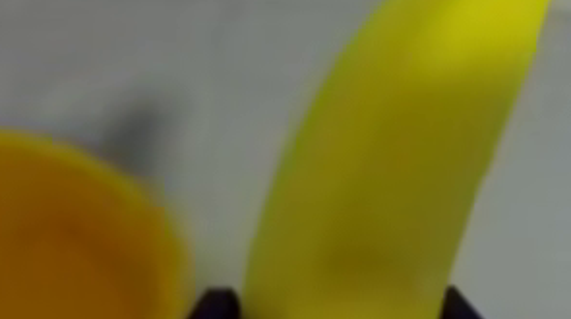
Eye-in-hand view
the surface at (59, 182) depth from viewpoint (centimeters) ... 37
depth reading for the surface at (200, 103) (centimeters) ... 50
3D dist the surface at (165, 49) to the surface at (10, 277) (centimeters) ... 19
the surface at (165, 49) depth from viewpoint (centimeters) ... 51
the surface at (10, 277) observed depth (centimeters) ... 43
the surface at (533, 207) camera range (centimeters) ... 47
